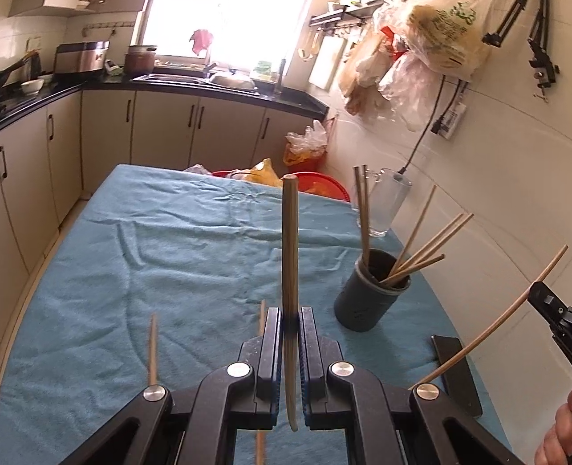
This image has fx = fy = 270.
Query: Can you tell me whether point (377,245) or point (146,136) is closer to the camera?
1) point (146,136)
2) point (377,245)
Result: 2
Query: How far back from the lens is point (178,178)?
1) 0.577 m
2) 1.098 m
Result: 1
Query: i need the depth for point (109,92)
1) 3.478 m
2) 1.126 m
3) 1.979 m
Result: 2
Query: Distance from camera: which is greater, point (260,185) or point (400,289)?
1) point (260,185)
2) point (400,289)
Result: 1
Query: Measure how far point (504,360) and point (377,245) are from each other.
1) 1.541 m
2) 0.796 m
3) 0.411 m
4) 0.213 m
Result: 3
